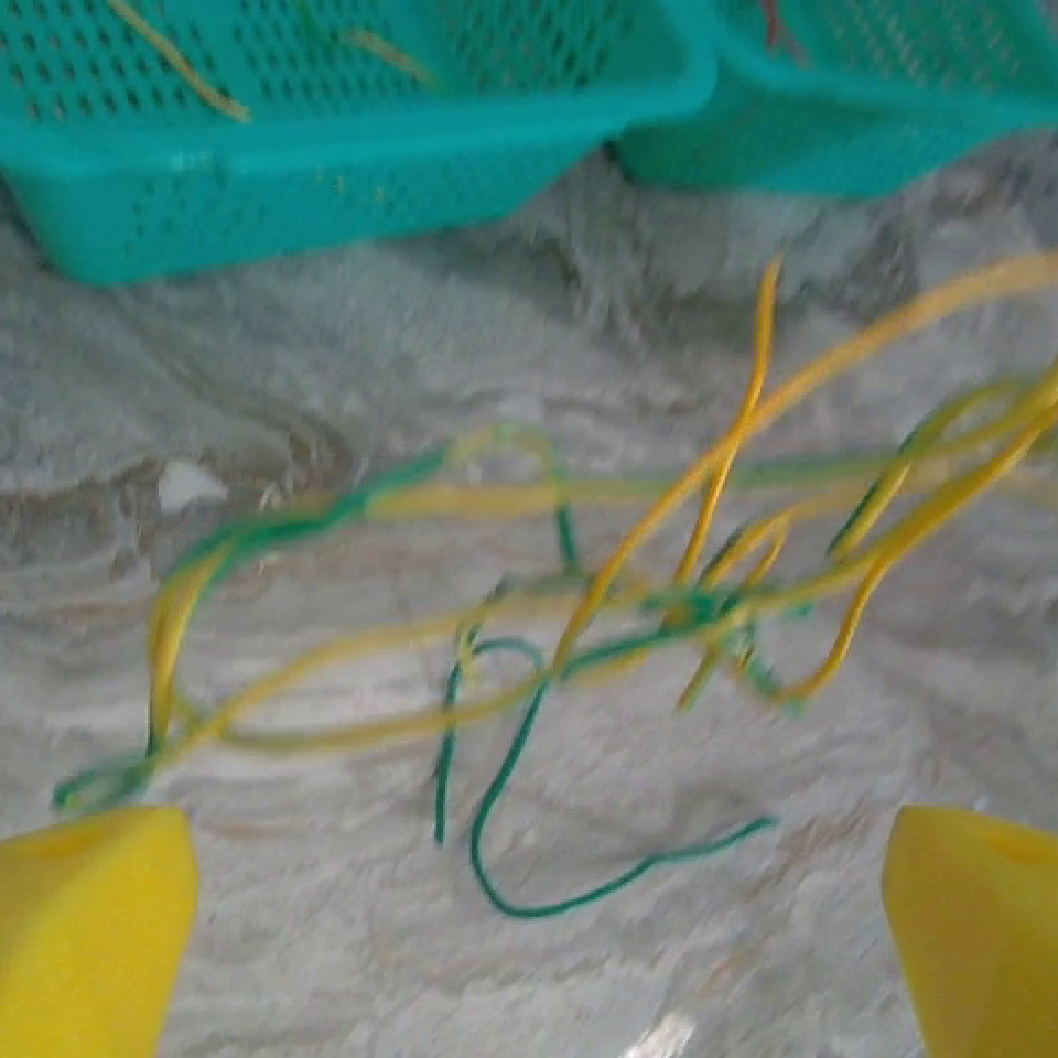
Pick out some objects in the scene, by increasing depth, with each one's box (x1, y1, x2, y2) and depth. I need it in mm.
1. green wire: [53, 754, 156, 816], 245 mm
2. green wire: [163, 447, 447, 586], 290 mm
3. yellow wire: [108, 0, 251, 123], 339 mm
4. yellow wire: [342, 29, 439, 88], 390 mm

